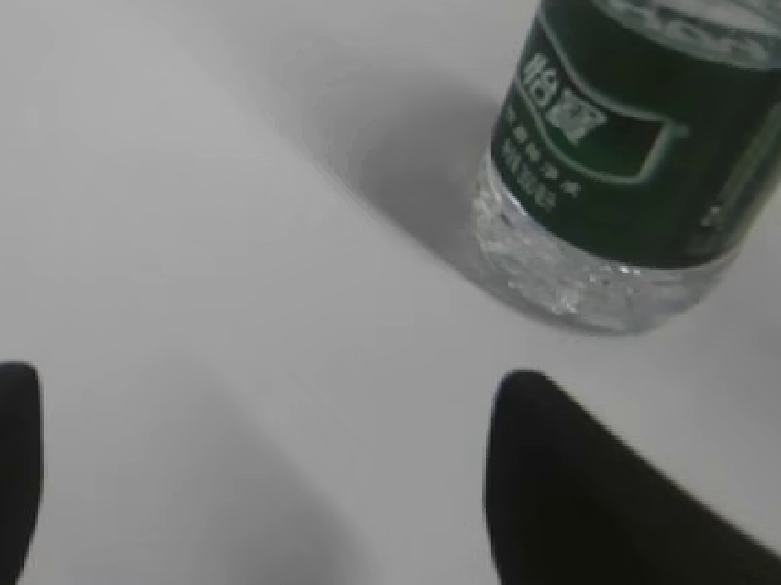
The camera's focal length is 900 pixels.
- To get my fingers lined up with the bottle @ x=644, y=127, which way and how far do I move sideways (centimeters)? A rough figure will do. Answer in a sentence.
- The lateral offset of the bottle @ x=644, y=127 from the gripper fingertips is 6 cm right.
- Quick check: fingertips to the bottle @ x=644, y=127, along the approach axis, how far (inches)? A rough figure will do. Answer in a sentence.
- In the pointing direction, the distance still to close between the jaws and the bottle @ x=644, y=127 is 2 in.
